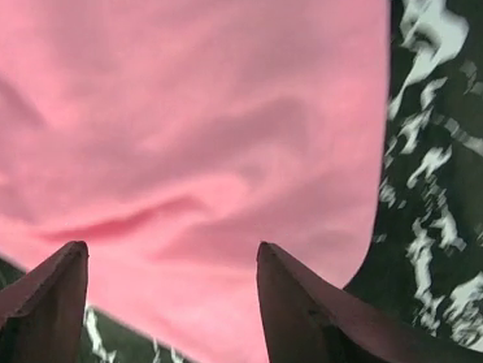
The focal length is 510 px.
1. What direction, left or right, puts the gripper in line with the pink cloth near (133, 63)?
Left for the pink cloth.
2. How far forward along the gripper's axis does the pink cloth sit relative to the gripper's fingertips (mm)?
125 millimeters in the pointing direction.
